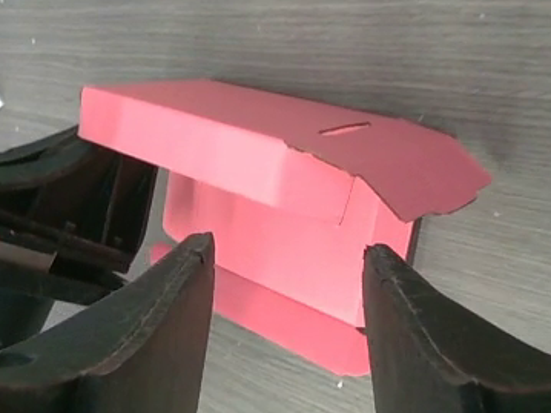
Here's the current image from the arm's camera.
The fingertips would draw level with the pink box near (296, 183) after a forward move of 50 millimeters.
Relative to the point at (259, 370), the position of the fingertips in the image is higher.
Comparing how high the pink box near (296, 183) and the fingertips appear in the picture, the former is higher.
